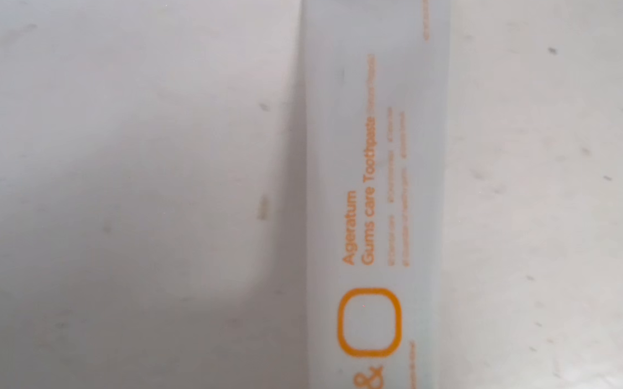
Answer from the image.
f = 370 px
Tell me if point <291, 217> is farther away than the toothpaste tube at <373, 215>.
yes

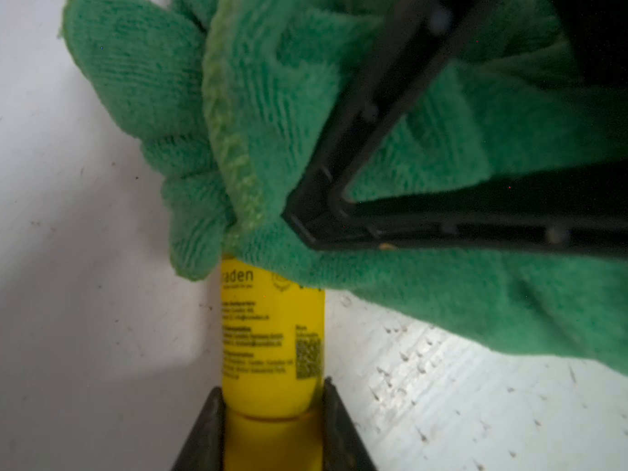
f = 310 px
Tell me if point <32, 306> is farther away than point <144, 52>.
yes

